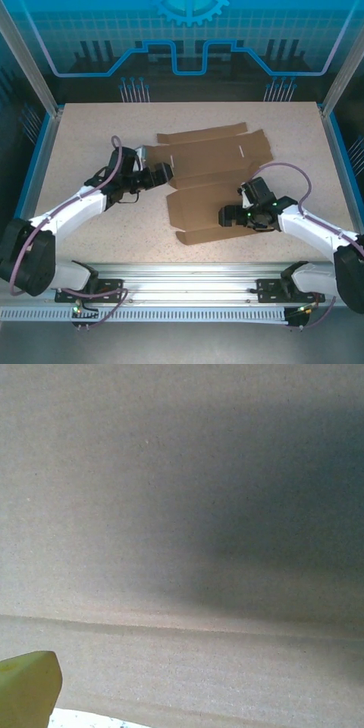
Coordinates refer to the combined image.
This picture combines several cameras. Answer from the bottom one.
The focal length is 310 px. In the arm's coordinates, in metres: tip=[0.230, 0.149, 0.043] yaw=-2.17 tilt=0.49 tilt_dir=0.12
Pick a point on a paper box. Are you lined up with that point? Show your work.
Paper box: at (207, 517)
Where the gripper would land: (240, 630)
Gap right in the picture: about -0.012 m
Gap up in the picture: about 0.045 m
Picture right, in the arm's axes = (cos(yaw), sin(yaw)) = (cos(-2.17), sin(-2.17)) = (-0.564, -0.826)
Picture up, in the arm's axes = (-sin(yaw), cos(yaw)) = (0.826, -0.564)
Move = gap right * picture right + gap up * picture up = -0.012 * (-0.564, -0.826) + 0.045 * (0.826, -0.564) = (0.044, -0.015) m
New position = tip + move = (0.230, 0.149) + (0.044, -0.015) = (0.274, 0.134) m
Distance to move = sqrt(0.044^2 + (-0.015)^2) = 0.046 m
Lined up (within 0.02 m)? 0.046 >= 0.02, so no
